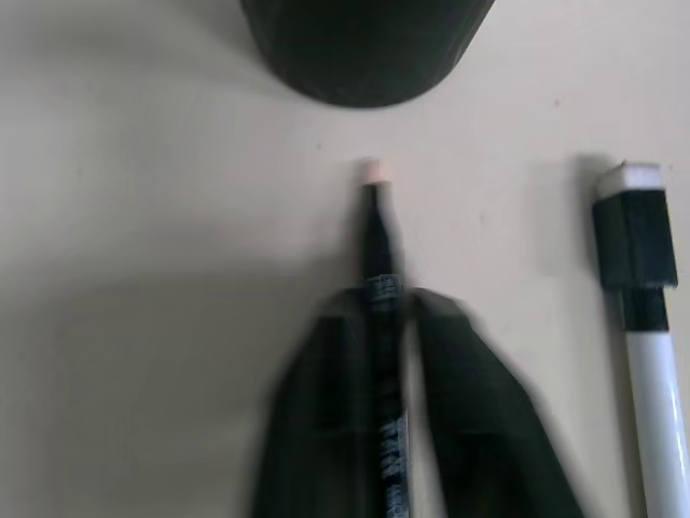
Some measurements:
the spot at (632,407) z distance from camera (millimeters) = 111
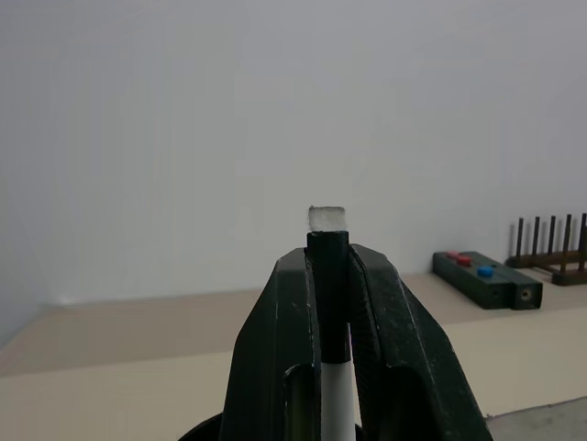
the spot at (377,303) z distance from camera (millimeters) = 70
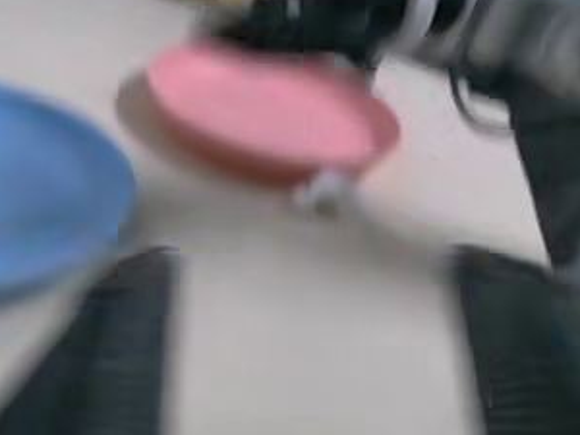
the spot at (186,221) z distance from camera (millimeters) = 424
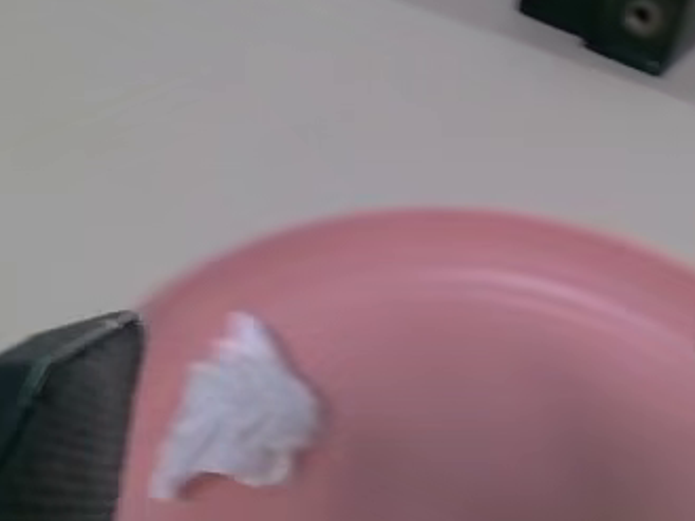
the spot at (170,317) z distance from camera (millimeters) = 215
